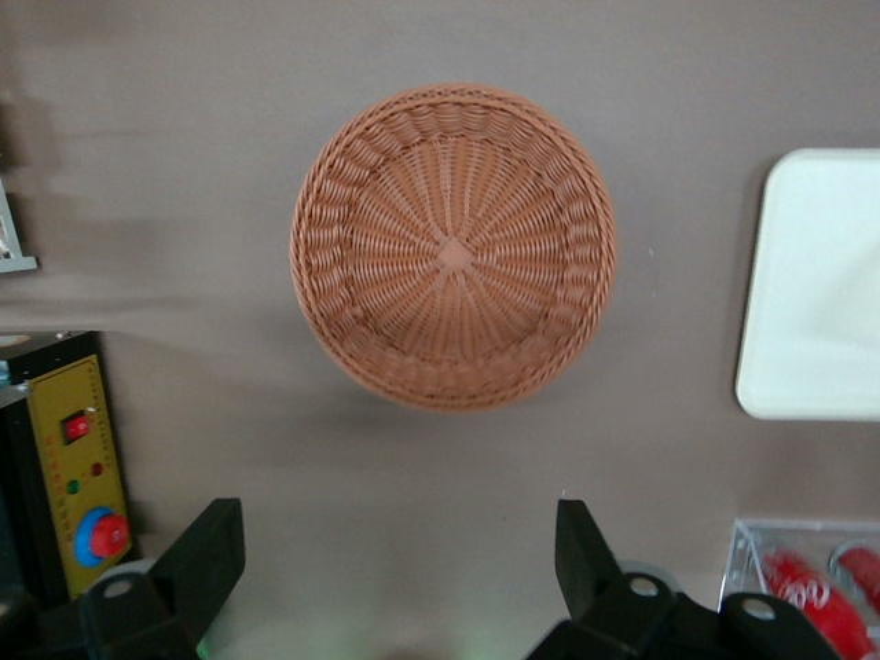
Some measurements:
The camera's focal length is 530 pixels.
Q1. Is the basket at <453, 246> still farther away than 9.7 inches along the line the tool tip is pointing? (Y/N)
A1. Y

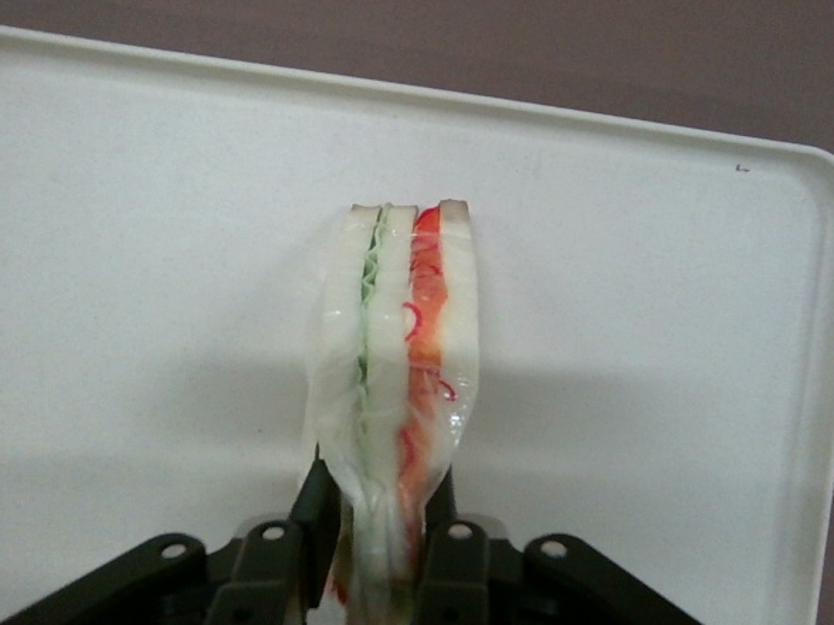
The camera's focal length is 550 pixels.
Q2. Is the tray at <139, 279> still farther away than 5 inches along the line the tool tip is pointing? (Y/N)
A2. N

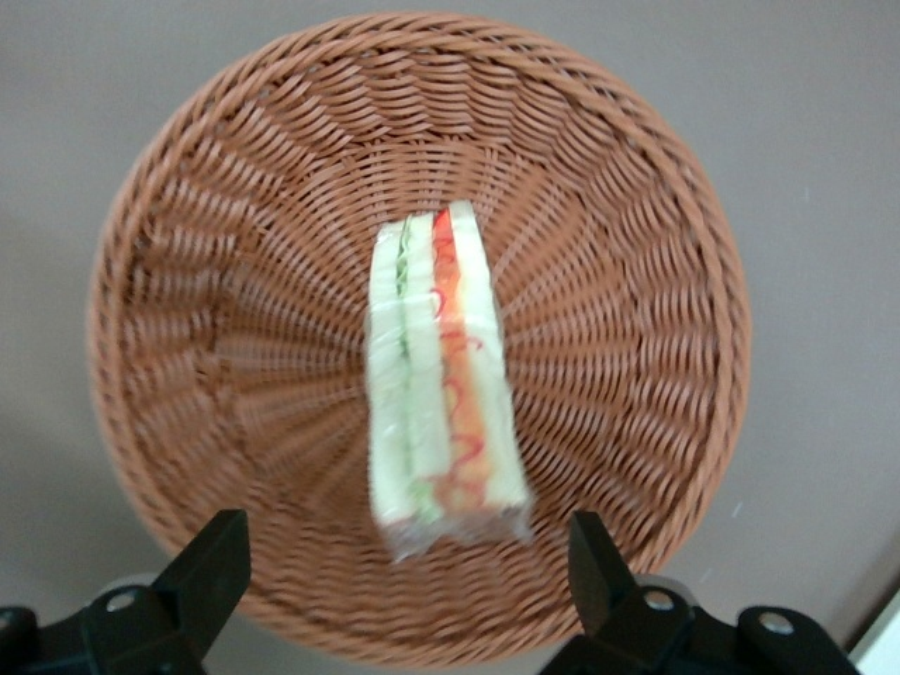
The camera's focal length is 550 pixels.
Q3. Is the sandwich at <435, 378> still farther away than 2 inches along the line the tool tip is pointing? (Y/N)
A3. N

